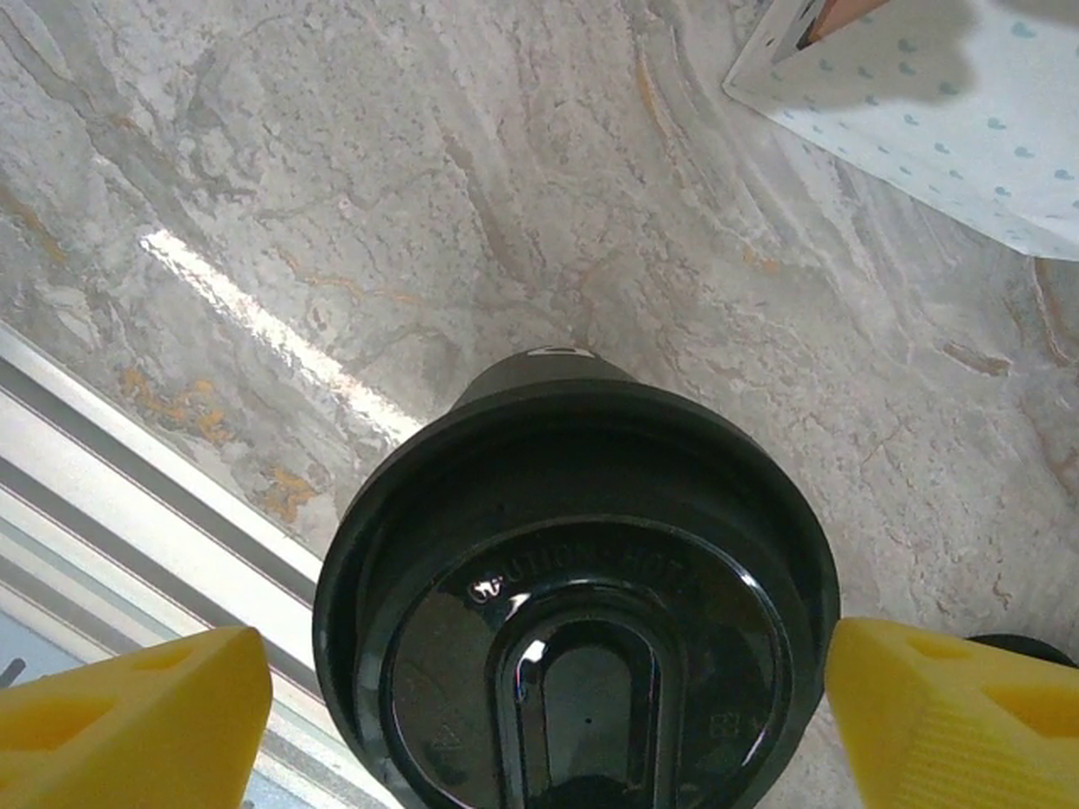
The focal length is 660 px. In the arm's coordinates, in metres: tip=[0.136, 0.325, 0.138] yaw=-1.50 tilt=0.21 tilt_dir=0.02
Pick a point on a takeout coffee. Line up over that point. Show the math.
Takeout coffee: at (574, 590)
Spot straight below the gripper: (548, 640)
Gap right in the picture ≈ 0.003 m
Gap up in the picture ≈ 0.007 m
Picture right, in the arm's axes = (cos(yaw), sin(yaw)) = (cos(-1.50), sin(-1.50)) = (0.071, -0.997)
Picture up, in the arm's axes = (-sin(yaw), cos(yaw)) = (0.997, 0.071)
Move = gap right × picture right + gap up × picture up = 0.003 × (0.071, -0.997) + 0.007 × (0.997, 0.071) = (0.007, -0.002) m
Goal = tip + move = (0.136, 0.325) + (0.007, -0.002) = (0.143, 0.323) m
Length of the move = √(0.007² + (-0.002)²) = 0.007 m
Lined up before moving (within 0.02 m)? 0.007 < 0.02, so yes
